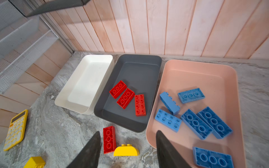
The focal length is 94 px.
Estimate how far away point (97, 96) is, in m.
0.36
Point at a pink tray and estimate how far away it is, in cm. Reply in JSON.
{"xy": [204, 75], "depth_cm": 31.6}
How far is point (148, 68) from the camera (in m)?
0.40
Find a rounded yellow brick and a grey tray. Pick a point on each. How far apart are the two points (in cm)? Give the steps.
Rounded yellow brick: pixel (126, 150), depth ≈ 24.2 cm
Grey tray: pixel (140, 69), depth ≈ 40.5 cm
Gap across the image ≈ 22.3 cm
Depth gap = 40.5 - 24.2 = 16.3 cm
Straight-line distance = √(gap across the image² + depth gap²) = √(22.3² + 16.3²) = 27.6 cm
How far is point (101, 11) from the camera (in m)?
0.40
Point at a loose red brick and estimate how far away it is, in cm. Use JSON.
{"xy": [109, 139], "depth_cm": 28.2}
